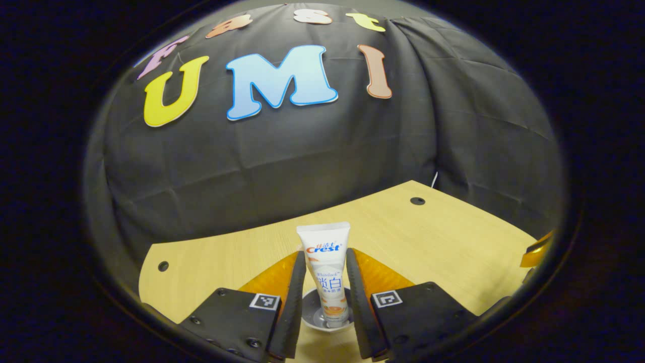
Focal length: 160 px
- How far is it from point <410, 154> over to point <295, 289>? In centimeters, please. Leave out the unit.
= 81.4
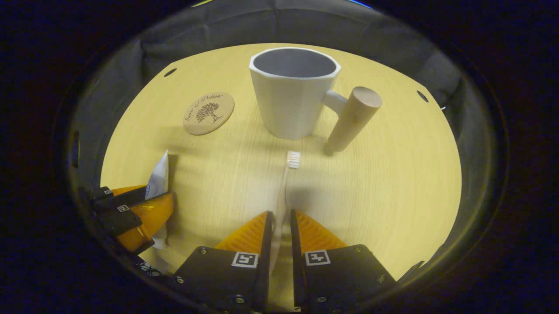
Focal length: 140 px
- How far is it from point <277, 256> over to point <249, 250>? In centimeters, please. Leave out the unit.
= 7.8
